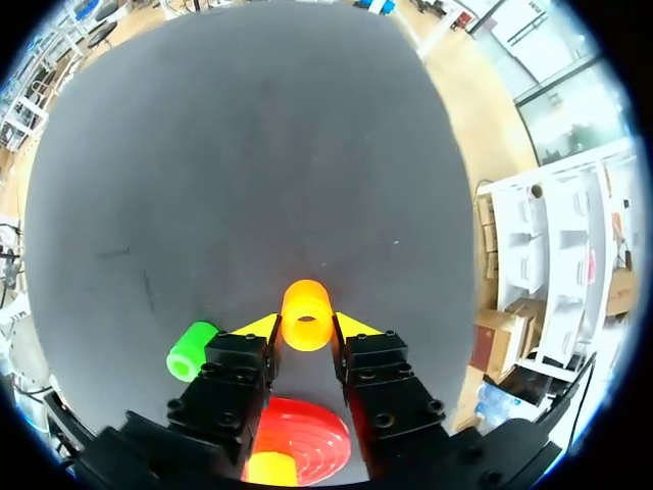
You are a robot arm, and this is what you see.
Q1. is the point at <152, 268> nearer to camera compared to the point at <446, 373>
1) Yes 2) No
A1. 1

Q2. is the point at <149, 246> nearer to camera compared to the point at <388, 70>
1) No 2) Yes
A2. 2

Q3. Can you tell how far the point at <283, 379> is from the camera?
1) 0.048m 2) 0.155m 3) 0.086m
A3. 2

